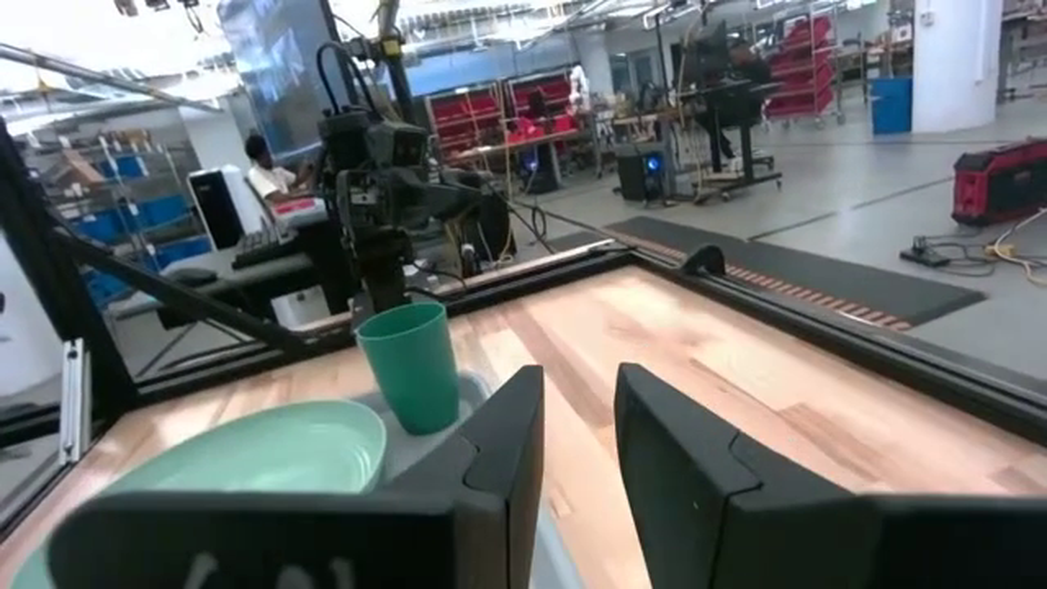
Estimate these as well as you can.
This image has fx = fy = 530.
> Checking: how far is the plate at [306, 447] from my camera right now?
About 49.2 cm
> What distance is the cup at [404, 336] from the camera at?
About 44.1 cm
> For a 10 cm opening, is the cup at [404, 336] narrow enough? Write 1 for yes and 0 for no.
1
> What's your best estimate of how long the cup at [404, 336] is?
About 12.3 cm
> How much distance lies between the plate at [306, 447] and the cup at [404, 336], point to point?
About 15.9 cm
